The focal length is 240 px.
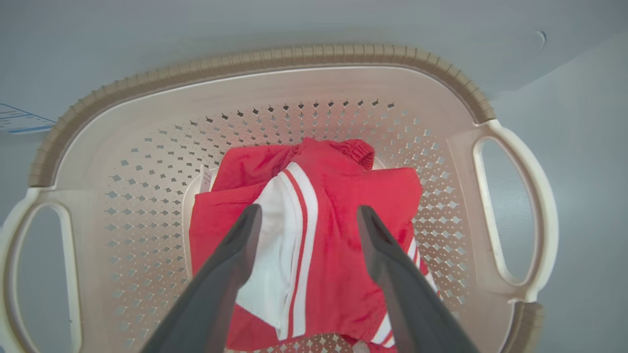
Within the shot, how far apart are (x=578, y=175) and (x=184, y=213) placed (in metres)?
0.528

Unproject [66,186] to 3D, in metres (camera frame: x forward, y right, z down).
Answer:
(0.164, -0.178, -0.006)

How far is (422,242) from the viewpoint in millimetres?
190

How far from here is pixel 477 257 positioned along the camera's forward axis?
0.146m

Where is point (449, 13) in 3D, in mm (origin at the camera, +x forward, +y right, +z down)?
(175, 104, -138)

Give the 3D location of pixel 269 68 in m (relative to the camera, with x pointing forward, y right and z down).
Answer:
(0.159, -0.030, -0.085)

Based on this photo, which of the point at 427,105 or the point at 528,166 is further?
the point at 427,105

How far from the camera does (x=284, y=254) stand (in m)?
0.117

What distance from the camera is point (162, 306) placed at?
8.77 inches

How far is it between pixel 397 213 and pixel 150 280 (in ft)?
0.746

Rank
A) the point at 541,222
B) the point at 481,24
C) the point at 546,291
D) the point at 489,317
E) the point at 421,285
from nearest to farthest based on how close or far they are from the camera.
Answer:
the point at 421,285 → the point at 541,222 → the point at 489,317 → the point at 481,24 → the point at 546,291

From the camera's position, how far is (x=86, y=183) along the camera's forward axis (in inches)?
7.02

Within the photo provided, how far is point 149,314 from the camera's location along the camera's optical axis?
20.9 cm

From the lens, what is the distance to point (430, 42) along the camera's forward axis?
0.680 feet

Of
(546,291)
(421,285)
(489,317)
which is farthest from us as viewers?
(546,291)

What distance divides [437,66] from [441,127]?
38 mm

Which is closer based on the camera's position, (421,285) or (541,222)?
(421,285)

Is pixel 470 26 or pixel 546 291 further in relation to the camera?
pixel 546 291

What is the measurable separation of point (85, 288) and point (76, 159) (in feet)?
0.310

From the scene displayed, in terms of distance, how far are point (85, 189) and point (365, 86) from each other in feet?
0.745

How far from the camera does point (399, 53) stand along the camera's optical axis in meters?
0.146

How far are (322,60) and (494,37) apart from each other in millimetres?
179

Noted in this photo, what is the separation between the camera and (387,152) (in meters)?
0.210
